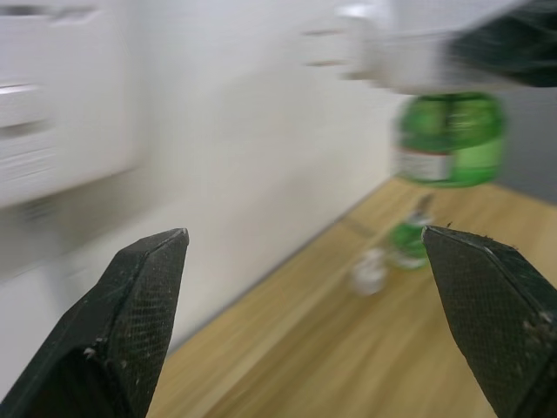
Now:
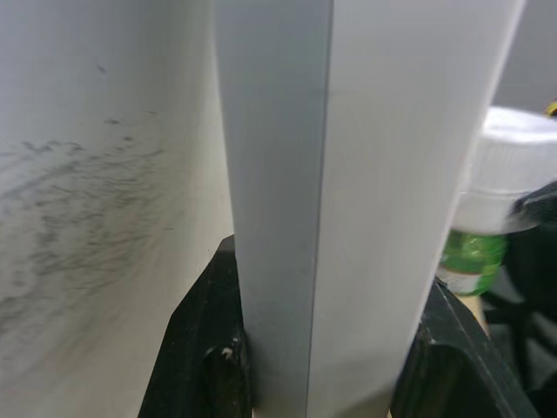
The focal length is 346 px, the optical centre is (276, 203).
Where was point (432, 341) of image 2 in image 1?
moved
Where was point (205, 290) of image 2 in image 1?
on the gripper
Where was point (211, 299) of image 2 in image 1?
on the gripper
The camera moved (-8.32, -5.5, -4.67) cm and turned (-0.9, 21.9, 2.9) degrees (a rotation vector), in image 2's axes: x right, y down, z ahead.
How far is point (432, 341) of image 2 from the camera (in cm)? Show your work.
Same point in image 1: it moved, so can't triangulate
Depth ~ 5.4 cm
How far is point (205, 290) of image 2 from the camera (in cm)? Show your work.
Same point in image 1: it moves with the camera, so can't triangulate
Depth ~ 6.5 cm
